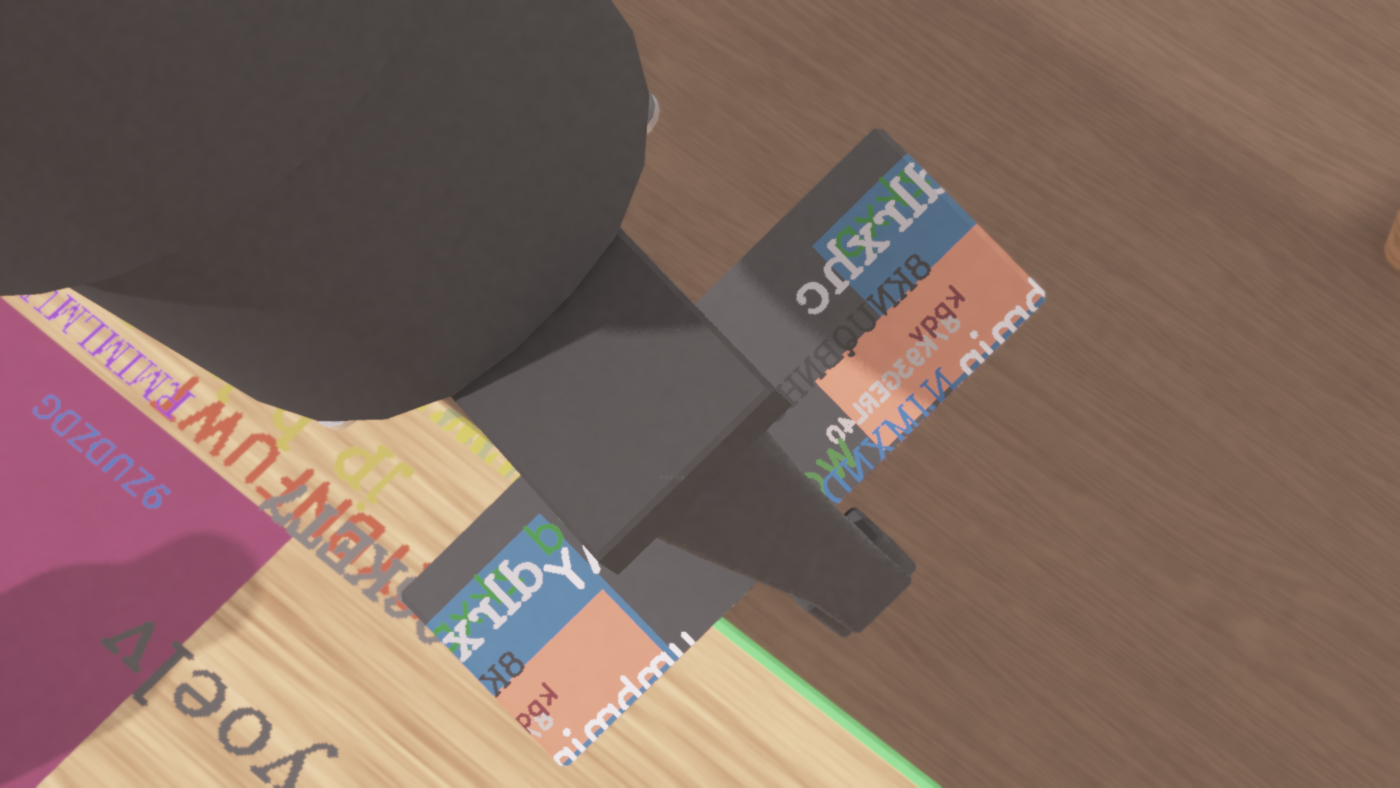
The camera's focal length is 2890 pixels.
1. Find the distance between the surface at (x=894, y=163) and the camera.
The depth is 33.5 cm.
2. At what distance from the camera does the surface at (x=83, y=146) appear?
About 19.0 cm.
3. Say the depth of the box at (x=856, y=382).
It's roughly 33.5 cm from the lens.
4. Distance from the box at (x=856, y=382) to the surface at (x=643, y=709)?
Somewhere around 39.6 cm.
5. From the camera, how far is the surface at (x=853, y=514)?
The depth is 33.7 cm.
